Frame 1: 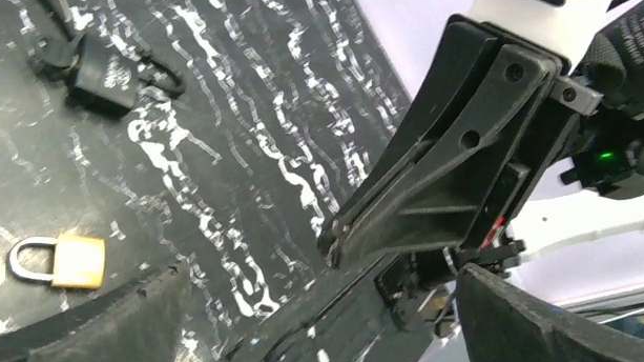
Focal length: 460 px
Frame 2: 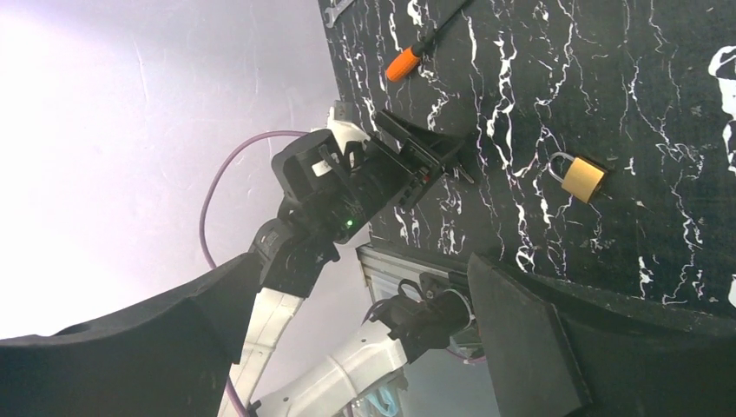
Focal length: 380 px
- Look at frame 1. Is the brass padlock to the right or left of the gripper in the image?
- left
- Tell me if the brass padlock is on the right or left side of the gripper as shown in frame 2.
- right
